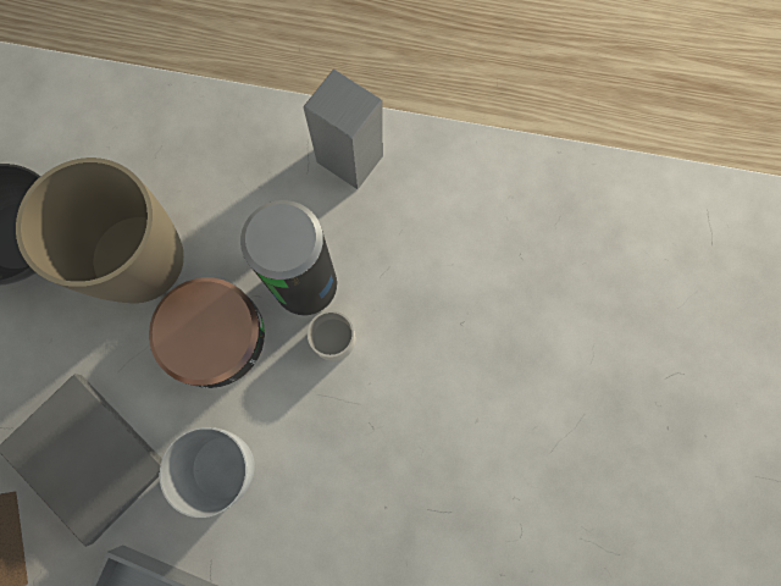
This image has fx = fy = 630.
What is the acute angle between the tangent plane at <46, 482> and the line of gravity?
Around 90 deg
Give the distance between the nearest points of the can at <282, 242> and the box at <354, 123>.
Around 2.7 inches
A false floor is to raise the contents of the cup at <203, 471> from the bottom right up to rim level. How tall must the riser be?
Around 2.2 inches
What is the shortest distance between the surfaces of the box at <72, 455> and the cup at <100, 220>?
Around 2.5 inches
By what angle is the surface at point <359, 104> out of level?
Around 0 deg
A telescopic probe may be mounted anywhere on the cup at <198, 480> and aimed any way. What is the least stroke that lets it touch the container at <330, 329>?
Around 3.3 inches
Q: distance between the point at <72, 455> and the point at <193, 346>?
Around 5.0 inches
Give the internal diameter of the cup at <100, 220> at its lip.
Around 3.4 inches
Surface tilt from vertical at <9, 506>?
Around 0 deg
